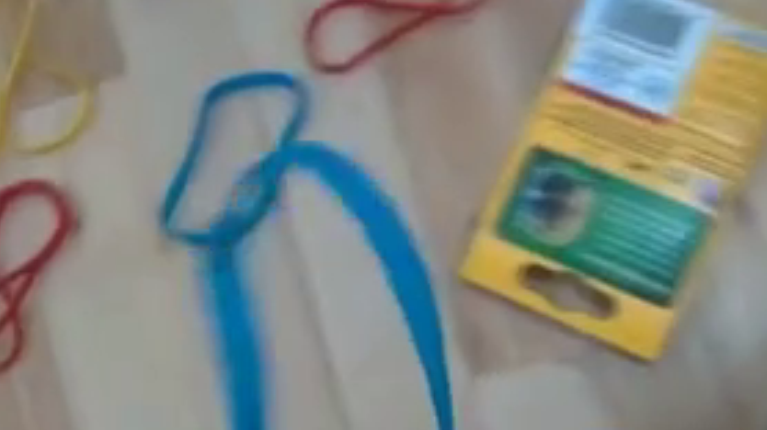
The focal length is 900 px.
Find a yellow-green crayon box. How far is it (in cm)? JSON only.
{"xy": [655, 108], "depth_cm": 29.3}
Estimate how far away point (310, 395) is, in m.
0.31
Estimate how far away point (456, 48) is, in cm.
31.8
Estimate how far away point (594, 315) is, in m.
0.29
